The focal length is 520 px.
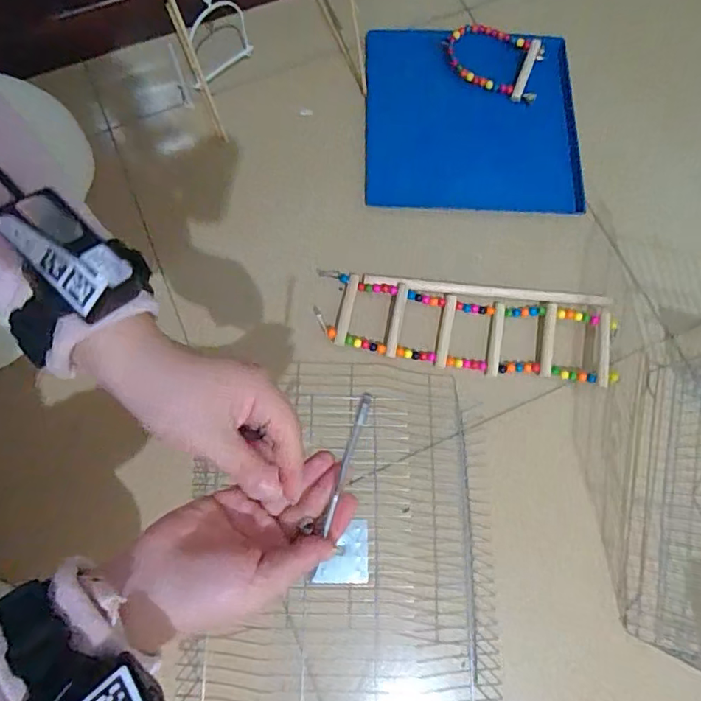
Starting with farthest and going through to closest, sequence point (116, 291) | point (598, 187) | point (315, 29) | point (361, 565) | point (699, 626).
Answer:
point (598, 187) → point (315, 29) → point (699, 626) → point (361, 565) → point (116, 291)

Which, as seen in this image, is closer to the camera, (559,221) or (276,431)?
(276,431)

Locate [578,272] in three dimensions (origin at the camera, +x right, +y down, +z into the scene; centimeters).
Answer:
(31.0, -11.0, 71.7)

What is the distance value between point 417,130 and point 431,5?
190mm

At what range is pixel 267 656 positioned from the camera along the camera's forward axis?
61.7cm

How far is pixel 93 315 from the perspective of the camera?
0.251 metres

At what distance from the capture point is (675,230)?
3.895 feet

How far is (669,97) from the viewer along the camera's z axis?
41.08 inches

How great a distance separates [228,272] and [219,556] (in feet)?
1.543

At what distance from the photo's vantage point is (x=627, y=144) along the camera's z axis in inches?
44.65

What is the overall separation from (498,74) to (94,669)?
2.714ft

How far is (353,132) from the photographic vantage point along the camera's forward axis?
0.738 metres

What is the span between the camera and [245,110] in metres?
0.753

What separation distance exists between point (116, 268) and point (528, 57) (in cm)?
74.6

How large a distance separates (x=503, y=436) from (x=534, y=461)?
0.050 meters

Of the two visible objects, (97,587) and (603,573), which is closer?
(97,587)

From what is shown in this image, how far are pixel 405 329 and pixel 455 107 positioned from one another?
401 millimetres

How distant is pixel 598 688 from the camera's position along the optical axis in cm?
62.5

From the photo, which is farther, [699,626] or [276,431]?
[699,626]

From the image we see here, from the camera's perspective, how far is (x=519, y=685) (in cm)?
64.8

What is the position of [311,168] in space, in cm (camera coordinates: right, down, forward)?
(-5.8, -26.7, 74.0)

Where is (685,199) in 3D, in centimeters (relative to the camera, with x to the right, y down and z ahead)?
(70.3, -32.3, 109.9)

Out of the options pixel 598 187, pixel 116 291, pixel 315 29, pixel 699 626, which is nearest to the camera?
pixel 116 291
